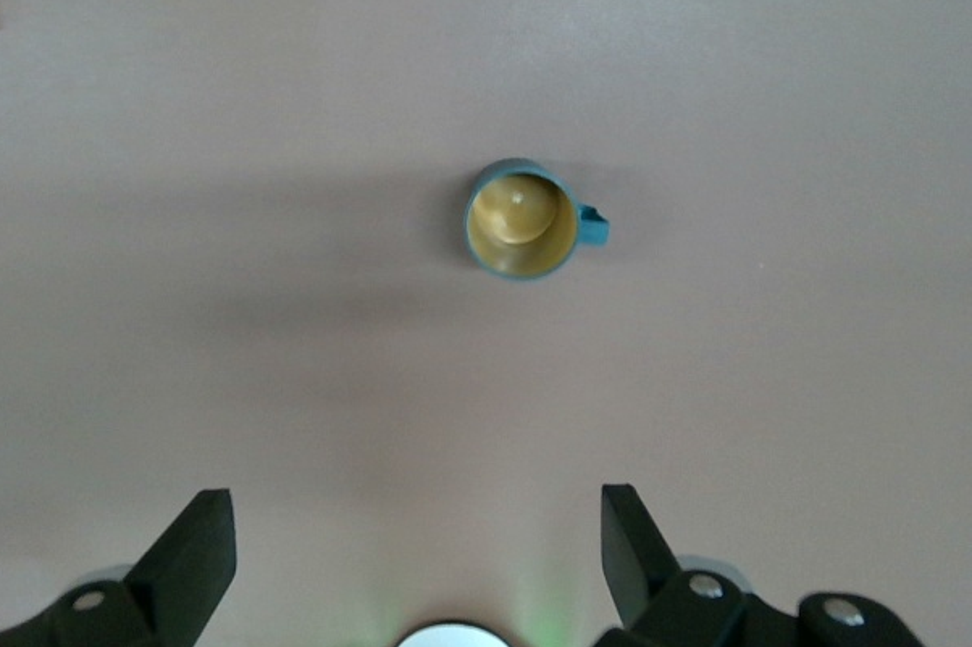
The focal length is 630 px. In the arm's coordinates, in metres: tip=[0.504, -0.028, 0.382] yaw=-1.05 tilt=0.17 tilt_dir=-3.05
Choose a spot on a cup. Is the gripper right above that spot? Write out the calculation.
Cup: at (525, 223)
Spot straight below the gripper: (473, 222)
Gap right in the picture ≈ 0.043 m
Gap up in the picture ≈ -0.003 m
Picture right, in the arm's axes = (cos(yaw), sin(yaw)) = (cos(-1.05), sin(-1.05)) = (0.498, -0.867)
Picture up, in the arm's axes = (-sin(yaw), cos(yaw)) = (0.867, 0.498)
Move = gap right × picture right + gap up × picture up = 0.043 × (0.498, -0.867) + (-0.003) × (0.867, 0.498) = (0.019, -0.039) m
New position = tip + move = (0.504, -0.028) + (0.019, -0.039) = (0.523, -0.067) m
Length of the move = √(0.019² + (-0.039)²) = 0.043 m
Lined up (within 0.02 m)? 0.043 ≥ 0.02, so no
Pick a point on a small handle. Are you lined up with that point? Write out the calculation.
Small handle: at (593, 231)
Spot straight below the gripper: (473, 222)
Gap right in the picture ≈ 0.094 m
Gap up in the picture ≈ 0.000 m
Picture right, in the arm's axes = (cos(yaw), sin(yaw)) = (cos(-1.05), sin(-1.05)) = (0.498, -0.867)
Picture up, in the arm's axes = (-sin(yaw), cos(yaw)) = (0.867, 0.498)
Move = gap right × picture right + gap up × picture up = 0.094 × (0.498, -0.867) + 0.000 × (0.867, 0.498) = (0.047, -0.081) m
New position = tip + move = (0.504, -0.028) + (0.047, -0.081) = (0.551, -0.109) m
Length of the move = √(0.047² + (-0.081)²) = 0.094 m
Lined up (within 0.02 m)? 0.094 ≥ 0.02, so no
